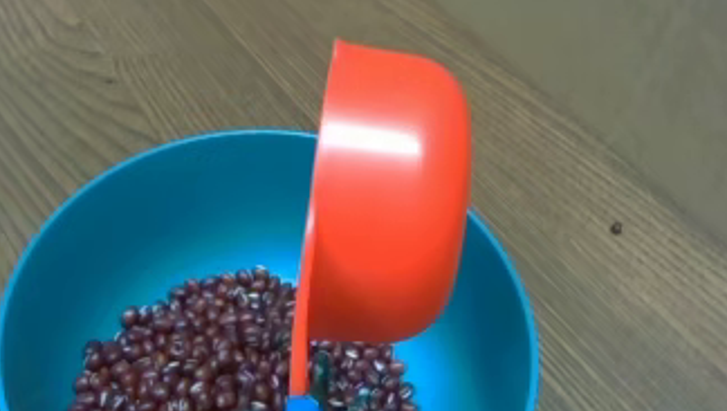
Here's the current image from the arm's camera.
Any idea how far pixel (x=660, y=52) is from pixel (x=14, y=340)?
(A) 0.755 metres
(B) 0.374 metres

B

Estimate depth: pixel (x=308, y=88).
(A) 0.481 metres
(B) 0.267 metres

A

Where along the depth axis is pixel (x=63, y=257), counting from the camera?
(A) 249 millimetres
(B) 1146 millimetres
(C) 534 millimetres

A

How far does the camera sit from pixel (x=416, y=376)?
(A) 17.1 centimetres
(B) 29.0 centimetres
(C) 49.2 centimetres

B

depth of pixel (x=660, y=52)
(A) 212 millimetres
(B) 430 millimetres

B

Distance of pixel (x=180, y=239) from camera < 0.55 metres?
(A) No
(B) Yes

B

